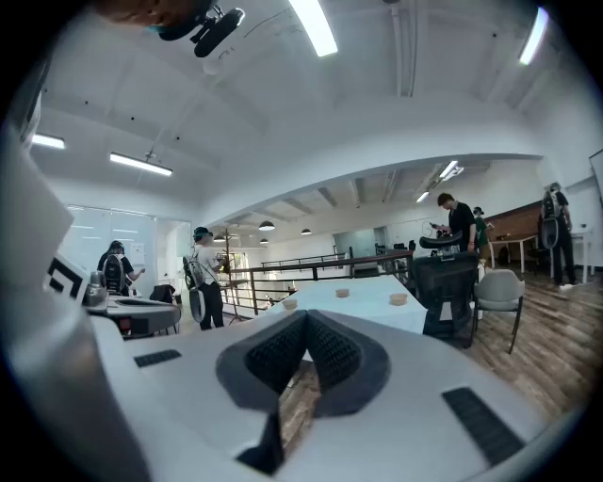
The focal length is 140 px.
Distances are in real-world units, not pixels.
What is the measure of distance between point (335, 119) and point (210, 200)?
340.1 cm

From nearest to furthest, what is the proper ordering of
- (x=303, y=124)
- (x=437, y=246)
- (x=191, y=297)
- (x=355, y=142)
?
(x=437, y=246) → (x=191, y=297) → (x=355, y=142) → (x=303, y=124)

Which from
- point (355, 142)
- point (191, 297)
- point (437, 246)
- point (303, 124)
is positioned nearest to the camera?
point (437, 246)

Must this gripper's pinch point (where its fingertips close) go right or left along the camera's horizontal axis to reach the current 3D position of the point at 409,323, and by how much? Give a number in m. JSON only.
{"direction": "right", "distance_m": 0.543}

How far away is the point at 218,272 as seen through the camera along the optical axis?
1848mm

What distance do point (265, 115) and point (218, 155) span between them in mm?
1586

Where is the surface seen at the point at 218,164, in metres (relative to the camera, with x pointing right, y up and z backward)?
(-2.344, 1.984, -3.139)

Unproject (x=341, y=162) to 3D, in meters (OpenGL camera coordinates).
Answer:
(0.494, 1.108, -1.870)

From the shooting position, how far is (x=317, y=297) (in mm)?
1122

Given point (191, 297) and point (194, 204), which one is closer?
point (191, 297)

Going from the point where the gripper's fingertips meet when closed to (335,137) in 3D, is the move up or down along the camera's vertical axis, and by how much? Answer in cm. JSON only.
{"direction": "up", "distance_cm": 164.6}

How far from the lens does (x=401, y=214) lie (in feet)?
18.459

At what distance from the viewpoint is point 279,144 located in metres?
2.360

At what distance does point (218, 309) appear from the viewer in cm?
169.0

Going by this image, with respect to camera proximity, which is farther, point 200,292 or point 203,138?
point 203,138

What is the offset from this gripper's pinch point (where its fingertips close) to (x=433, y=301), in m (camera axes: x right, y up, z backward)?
(1.021, -0.447, -0.753)

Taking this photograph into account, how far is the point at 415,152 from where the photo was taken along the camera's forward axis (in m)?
1.449

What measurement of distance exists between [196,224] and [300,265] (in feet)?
10.963

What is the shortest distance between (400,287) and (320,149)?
215.5 cm

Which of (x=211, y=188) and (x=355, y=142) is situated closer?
(x=355, y=142)

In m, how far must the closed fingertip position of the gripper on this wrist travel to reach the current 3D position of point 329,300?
1.013

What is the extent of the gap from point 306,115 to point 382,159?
162.7cm

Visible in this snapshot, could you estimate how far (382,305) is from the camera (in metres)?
0.757

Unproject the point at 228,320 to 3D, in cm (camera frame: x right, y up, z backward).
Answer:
(-155.5, -160.9, -238.3)

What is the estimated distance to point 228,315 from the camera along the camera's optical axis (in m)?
2.590

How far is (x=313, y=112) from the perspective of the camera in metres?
2.050

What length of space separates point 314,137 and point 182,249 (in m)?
4.402
